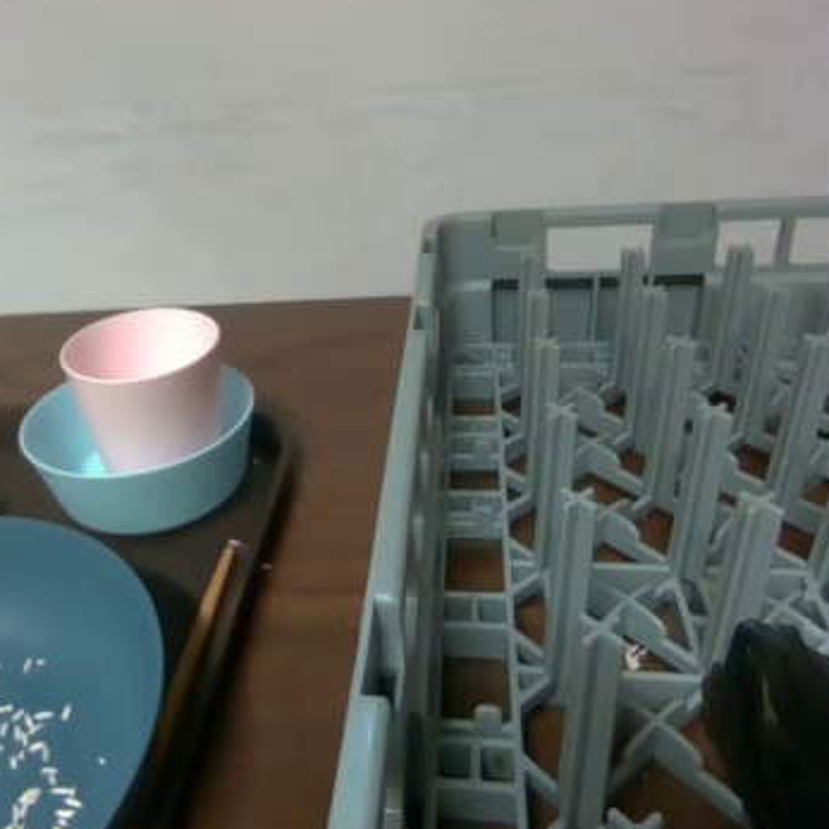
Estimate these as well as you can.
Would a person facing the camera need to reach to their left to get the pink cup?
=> No
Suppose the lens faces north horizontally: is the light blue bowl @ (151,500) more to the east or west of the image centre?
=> West
